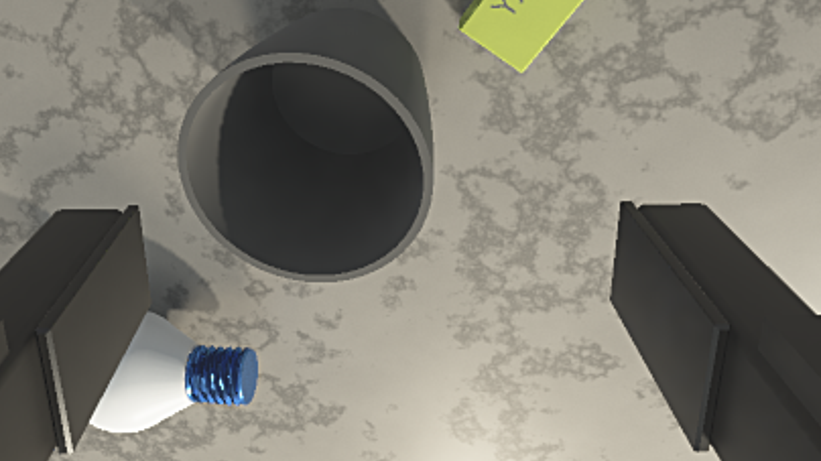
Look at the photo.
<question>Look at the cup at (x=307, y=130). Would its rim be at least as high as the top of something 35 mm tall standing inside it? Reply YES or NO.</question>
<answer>YES</answer>
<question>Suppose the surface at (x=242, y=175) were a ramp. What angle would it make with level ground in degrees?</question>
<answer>83°</answer>
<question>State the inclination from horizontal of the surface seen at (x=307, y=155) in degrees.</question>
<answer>80°</answer>
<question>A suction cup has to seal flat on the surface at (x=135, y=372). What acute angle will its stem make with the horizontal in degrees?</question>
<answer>40°</answer>
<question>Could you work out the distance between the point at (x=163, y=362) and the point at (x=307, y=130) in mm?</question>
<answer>123 mm</answer>
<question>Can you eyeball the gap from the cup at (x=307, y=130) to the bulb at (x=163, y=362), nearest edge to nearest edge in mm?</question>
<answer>91 mm</answer>
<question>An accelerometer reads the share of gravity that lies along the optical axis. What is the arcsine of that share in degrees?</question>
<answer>56°</answer>
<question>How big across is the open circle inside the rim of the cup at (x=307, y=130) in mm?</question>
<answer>75 mm</answer>
